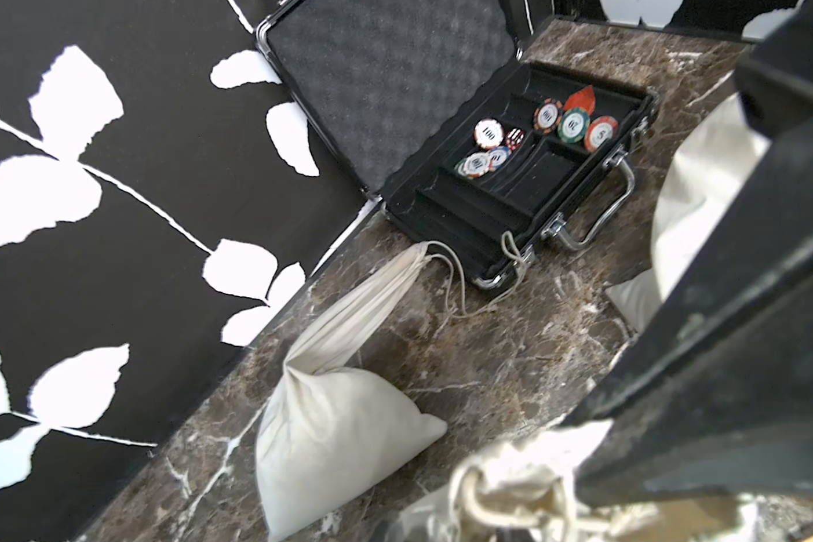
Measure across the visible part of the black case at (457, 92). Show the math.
True size: about 28.9 cm
Edge pixels: (379, 197), (510, 22)
Size in the image = sqrt((510 - 379)^2 + (197 - 22)^2) = 219 px
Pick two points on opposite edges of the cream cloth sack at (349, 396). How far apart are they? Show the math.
True size: about 13.6 cm
Edge pixels: (302, 332), (400, 465)
Size in the image = sqrt((400 - 302)^2 + (465 - 332)^2) = 165 px
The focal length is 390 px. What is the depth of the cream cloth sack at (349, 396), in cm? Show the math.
Distance = focal length * true size / size in the image = 390 * 13.6 / 165 = 32.1 cm
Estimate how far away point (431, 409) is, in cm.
39.8
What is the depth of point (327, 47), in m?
0.41
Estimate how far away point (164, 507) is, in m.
0.45
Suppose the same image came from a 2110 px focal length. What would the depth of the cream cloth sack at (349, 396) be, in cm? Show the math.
Distance = focal length * true size / size in the image = 2110 * 13.6 / 165 = 173.9 cm
